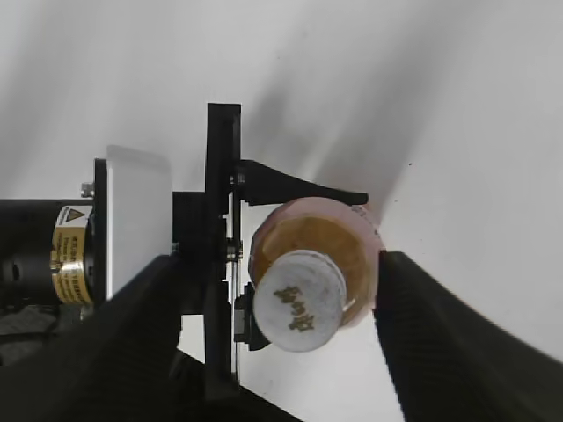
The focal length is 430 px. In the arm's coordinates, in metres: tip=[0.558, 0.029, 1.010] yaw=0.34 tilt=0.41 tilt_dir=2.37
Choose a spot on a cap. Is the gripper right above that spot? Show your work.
Cap: pixel (299, 301)
Where the gripper would land: (279, 285)
Error right in the picture ≈ 0.007 m
Error up in the picture ≈ -0.002 m
Picture right, in the arm's axes = (cos(yaw), sin(yaw)) = (cos(0.34), sin(0.34)) = (0.943, 0.333)
Picture up, in the arm's axes = (-sin(yaw), cos(yaw)) = (-0.333, 0.943)
Move = error right × picture right + error up × picture up = 0.007 × (0.943, 0.333) + (-0.002) × (-0.333, 0.943) = (0.007, 0.000) m
Target = tip + move = (0.558, 0.029) + (0.007, 0.000) = (0.565, 0.029) m
Distance to move = √(0.007² + 0.000²) = 0.007 m
Lined up (within 0.02 m)? 0.007 < 0.02, so yes
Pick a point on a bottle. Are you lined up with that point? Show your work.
Bottle: pixel (316, 238)
Where the gripper would land: (279, 285)
Error right in the picture ≈ 0.007 m
Error up in the picture ≈ 0.009 m
Picture right, in the arm's axes = (cos(yaw), sin(yaw)) = (cos(0.34), sin(0.34)) = (0.943, 0.333)
Picture up, in the arm's axes = (-sin(yaw), cos(yaw)) = (-0.333, 0.943)
Move = error right × picture right + error up × picture up = 0.007 × (0.943, 0.333) + 0.009 × (-0.333, 0.943) = (0.004, 0.011) m
Target = tip + move = (0.558, 0.029) + (0.004, 0.011) = (0.562, 0.040) m
Distance to move = √(0.004² + 0.011²) = 0.012 m
Lined up (within 0.02 m)? 0.012 < 0.02, so yes
